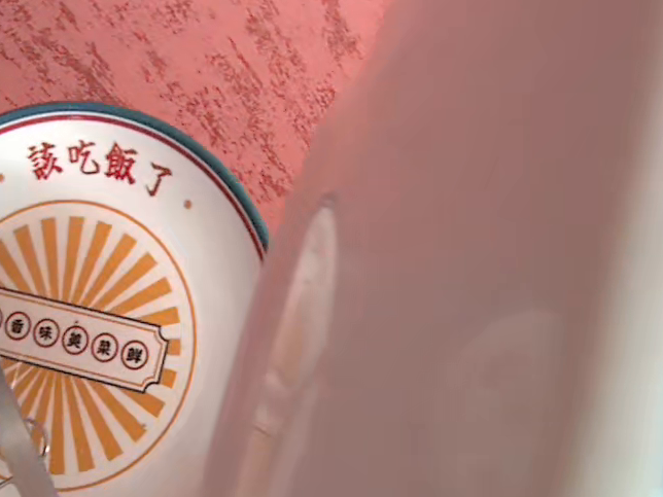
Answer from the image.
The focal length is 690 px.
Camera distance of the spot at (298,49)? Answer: 0.665m.
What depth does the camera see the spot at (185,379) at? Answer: 0.300m.
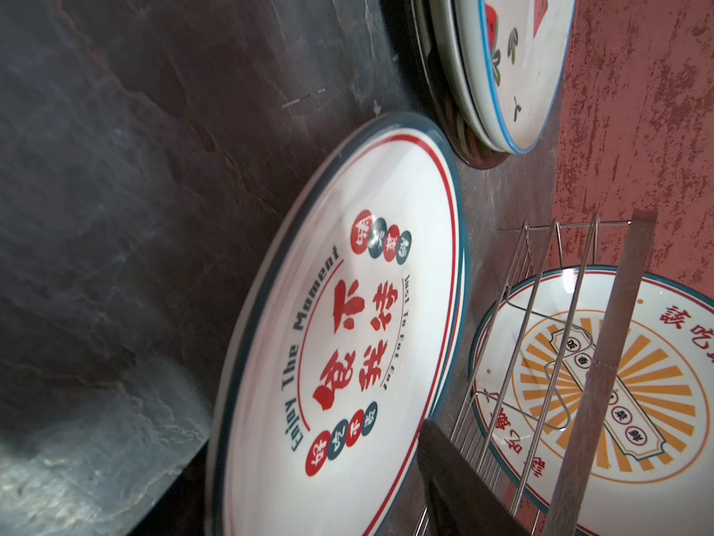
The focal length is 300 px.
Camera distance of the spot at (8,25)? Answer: 0.060m.
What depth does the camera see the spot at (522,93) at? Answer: 0.224m.
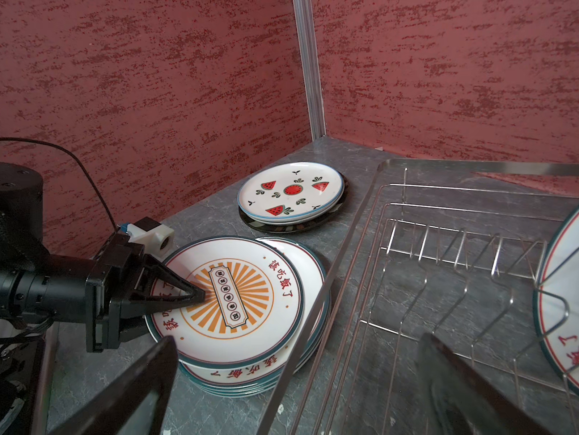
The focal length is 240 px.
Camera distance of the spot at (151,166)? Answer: 0.567m.
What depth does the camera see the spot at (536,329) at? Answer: 0.232m.
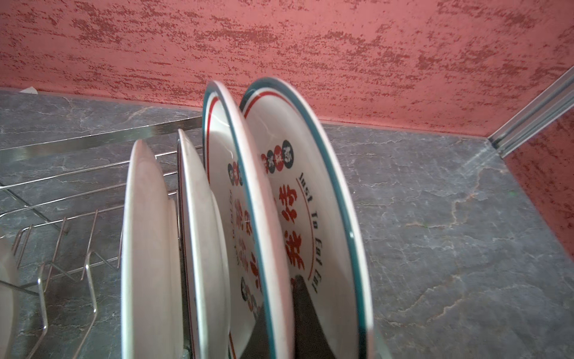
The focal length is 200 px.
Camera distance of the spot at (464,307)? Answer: 0.236m.
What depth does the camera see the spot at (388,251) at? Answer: 0.266m.
